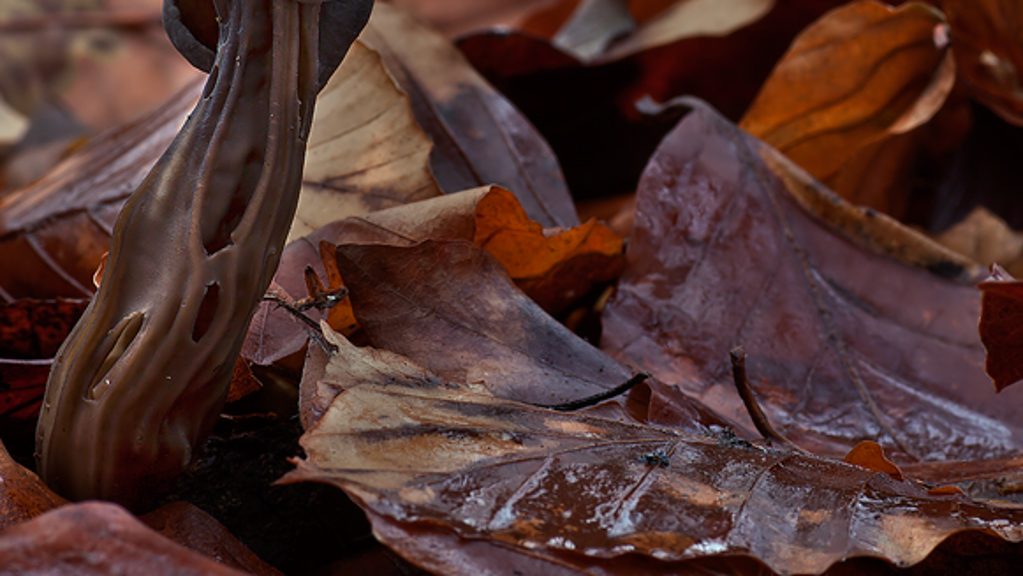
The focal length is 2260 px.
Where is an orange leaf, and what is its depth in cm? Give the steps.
Pixel: (853, 83)
Edge pixels: (758, 138), (944, 29)
Span in pixels = sqrt((944 - 758)^2 + (138 - 29)^2) = 216 px
True span ≈ 2.4 cm
Depth = focal length * true span / span in pixels = 2260 * 2.4 / 216 = 25.1 cm
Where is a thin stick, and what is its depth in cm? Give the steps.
Pixel: (597, 395)
Edge pixels: (537, 407), (648, 377)
Span in pixels = sqrt((648 - 537)^2 + (407 - 377)^2) = 115 px
True span ≈ 1.1 cm
Depth = focal length * true span / span in pixels = 2260 * 1.1 / 115 = 21.6 cm
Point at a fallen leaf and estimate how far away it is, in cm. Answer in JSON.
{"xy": [610, 476], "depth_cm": 19.3}
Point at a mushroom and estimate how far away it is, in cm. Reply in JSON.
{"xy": [250, 7], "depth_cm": 19.1}
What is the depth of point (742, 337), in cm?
22.6
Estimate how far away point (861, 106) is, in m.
0.254
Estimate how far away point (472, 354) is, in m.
0.209
